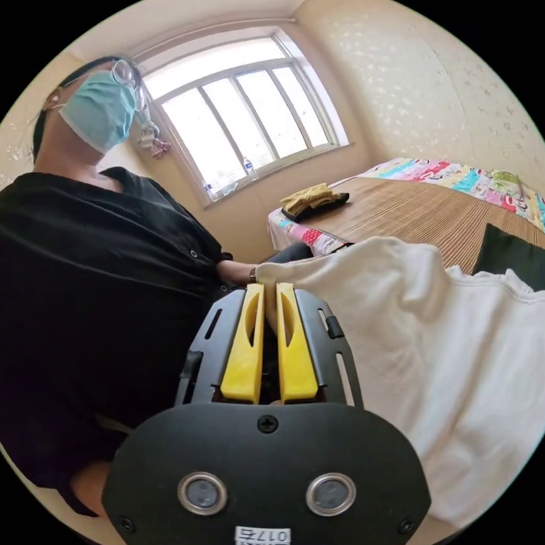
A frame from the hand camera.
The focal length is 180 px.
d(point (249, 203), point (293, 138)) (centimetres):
108
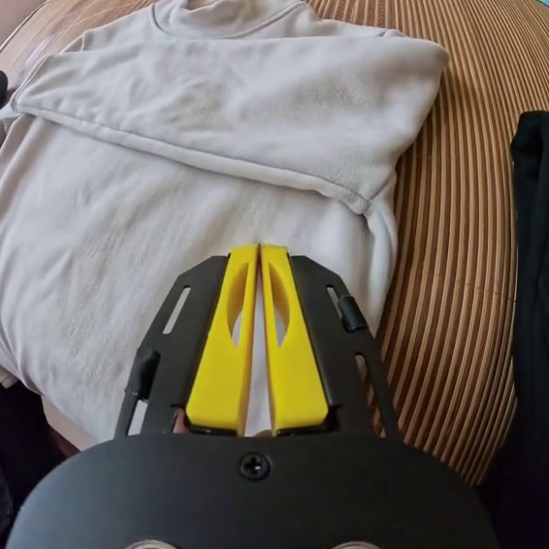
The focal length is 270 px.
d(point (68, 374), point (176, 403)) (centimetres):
20
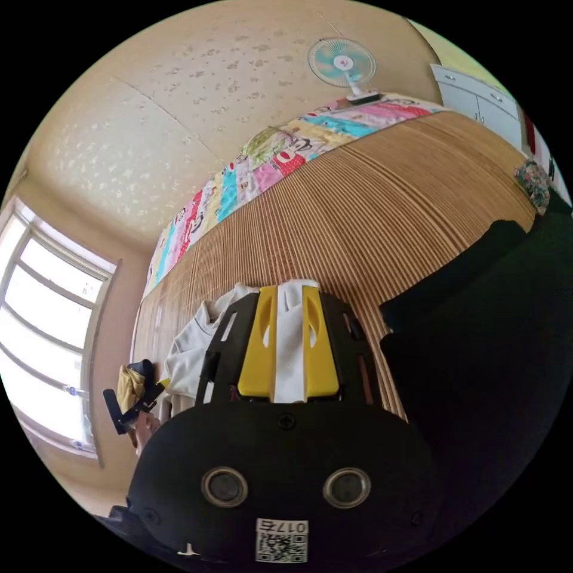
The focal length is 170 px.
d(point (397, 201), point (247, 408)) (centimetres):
45
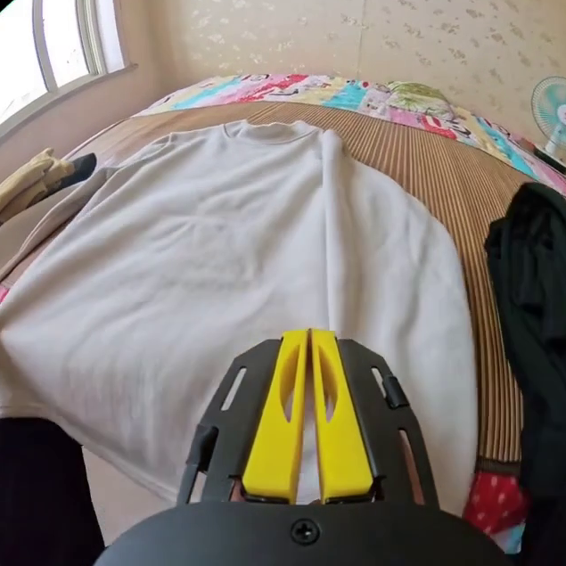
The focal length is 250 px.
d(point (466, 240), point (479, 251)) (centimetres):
3
